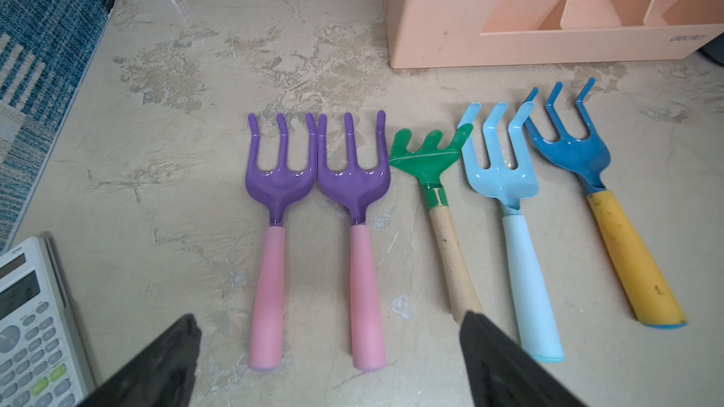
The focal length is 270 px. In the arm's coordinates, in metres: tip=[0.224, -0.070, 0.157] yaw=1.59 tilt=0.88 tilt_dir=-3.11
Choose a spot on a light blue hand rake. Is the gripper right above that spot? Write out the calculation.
Light blue hand rake: pixel (507, 184)
Spot straight below the gripper: (338, 312)
Gap right in the picture ~ 0.164 m
Gap up in the picture ~ 0.105 m
Picture right, in the arm's axes = (cos(yaw), sin(yaw)) = (cos(1.59), sin(1.59)) = (-0.019, 1.000)
Picture up, in the arm's axes = (-sin(yaw), cos(yaw)) = (-1.000, -0.019)
Move = gap right * picture right + gap up * picture up = 0.164 * (-0.019, 1.000) + 0.105 * (-1.000, -0.019) = (-0.108, 0.162) m
Goal = tip + move = (0.224, -0.070) + (-0.108, 0.162) = (0.116, 0.092) m
Length of the move = sqrt((-0.108)**2 + 0.162**2) = 0.195 m
Lined up (within 0.02 m)? 0.195 >= 0.02, so no
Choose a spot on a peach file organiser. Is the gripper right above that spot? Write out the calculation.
Peach file organiser: pixel (483, 4)
Spot straight below the gripper: (338, 312)
Gap right in the picture ~ 0.131 m
Gap up in the picture ~ 0.235 m
Picture right, in the arm's axes = (cos(yaw), sin(yaw)) = (cos(1.59), sin(1.59)) = (-0.019, 1.000)
Picture up, in the arm's axes = (-sin(yaw), cos(yaw)) = (-1.000, -0.019)
Move = gap right * picture right + gap up * picture up = 0.131 * (-0.019, 1.000) + 0.235 * (-1.000, -0.019) = (-0.237, 0.127) m
Goal = tip + move = (0.224, -0.070) + (-0.237, 0.127) = (-0.013, 0.057) m
Length of the move = sqrt((-0.237)**2 + 0.127**2) = 0.269 m
Lined up (within 0.02 m)? 0.269 >= 0.02, so no
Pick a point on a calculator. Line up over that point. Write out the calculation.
Calculator: pixel (27, 377)
Spot straight below the gripper: (338, 312)
Gap right in the picture ~ -0.241 m
Gap up in the picture ~ -0.042 m
Picture right, in the arm's axes = (cos(yaw), sin(yaw)) = (cos(1.59), sin(1.59)) = (-0.019, 1.000)
Picture up, in the arm's axes = (-sin(yaw), cos(yaw)) = (-1.000, -0.019)
Move = gap right * picture right + gap up * picture up = -0.241 * (-0.019, 1.000) + (-0.042) * (-1.000, -0.019) = (0.047, -0.240) m
Goal = tip + move = (0.224, -0.070) + (0.047, -0.240) = (0.271, -0.310) m
Length of the move = sqrt(0.047**2 + (-0.240)**2) = 0.245 m
Lined up before moving (within 0.02 m)? 0.245 >= 0.02, so no
